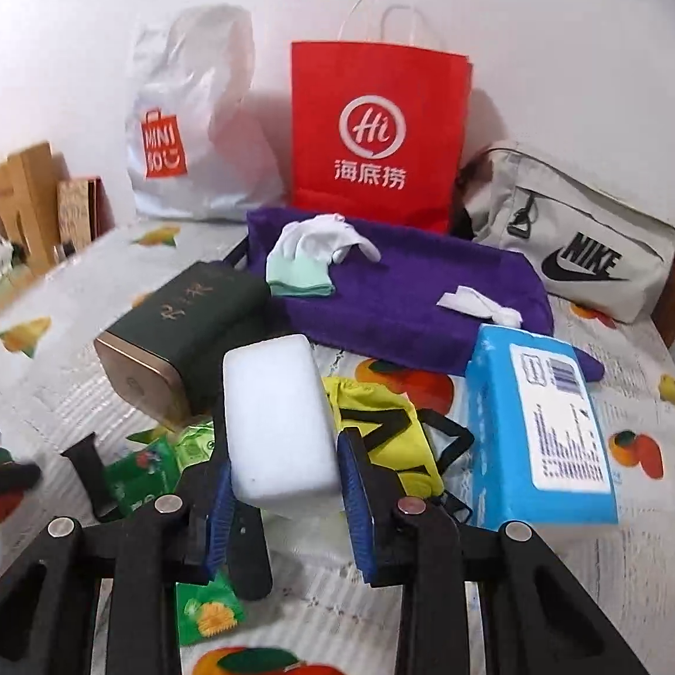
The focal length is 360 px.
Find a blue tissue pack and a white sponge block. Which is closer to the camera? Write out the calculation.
Blue tissue pack: pixel (538, 454), depth ≈ 15.9 cm
White sponge block: pixel (277, 412), depth ≈ 10.4 cm
Depths: 10.4 < 15.9
Answer: white sponge block
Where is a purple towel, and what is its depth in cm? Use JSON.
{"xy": [417, 272], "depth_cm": 40.1}
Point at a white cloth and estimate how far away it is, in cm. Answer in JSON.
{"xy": [469, 301], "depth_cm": 33.9}
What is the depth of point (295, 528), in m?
0.191
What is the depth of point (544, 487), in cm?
14.4
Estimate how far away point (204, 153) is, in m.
0.412
